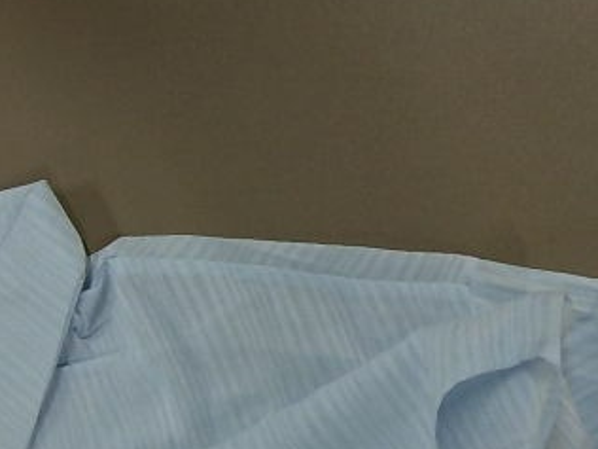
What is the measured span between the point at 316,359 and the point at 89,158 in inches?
5.04

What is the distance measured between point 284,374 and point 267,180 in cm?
7.6

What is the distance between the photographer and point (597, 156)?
31.2 centimetres

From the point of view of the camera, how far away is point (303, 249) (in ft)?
1.13

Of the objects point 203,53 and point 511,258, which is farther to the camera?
point 203,53

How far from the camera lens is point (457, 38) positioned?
32.9cm

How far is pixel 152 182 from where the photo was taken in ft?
1.20

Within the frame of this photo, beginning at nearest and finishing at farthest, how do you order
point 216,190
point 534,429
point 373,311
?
point 534,429 < point 373,311 < point 216,190

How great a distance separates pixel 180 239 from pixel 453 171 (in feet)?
0.37

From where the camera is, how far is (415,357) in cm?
32.7

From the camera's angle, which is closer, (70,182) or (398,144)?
(398,144)

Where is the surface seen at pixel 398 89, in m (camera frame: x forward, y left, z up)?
(0.335, -0.038, 0.052)

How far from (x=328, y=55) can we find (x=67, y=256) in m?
0.13

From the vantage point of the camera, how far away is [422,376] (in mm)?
326

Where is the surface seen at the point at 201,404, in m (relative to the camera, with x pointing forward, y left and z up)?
(0.353, 0.038, -0.071)

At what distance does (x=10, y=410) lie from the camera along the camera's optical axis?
0.38 m

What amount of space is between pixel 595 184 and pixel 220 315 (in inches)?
6.02

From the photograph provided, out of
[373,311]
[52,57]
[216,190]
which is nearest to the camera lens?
[373,311]

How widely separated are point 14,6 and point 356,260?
0.619 ft

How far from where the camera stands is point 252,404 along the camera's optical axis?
347mm

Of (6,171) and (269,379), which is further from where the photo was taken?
(6,171)

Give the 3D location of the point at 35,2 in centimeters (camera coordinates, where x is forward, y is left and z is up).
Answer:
(38.4, 11.4, 9.6)

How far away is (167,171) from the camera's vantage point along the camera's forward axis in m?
0.36
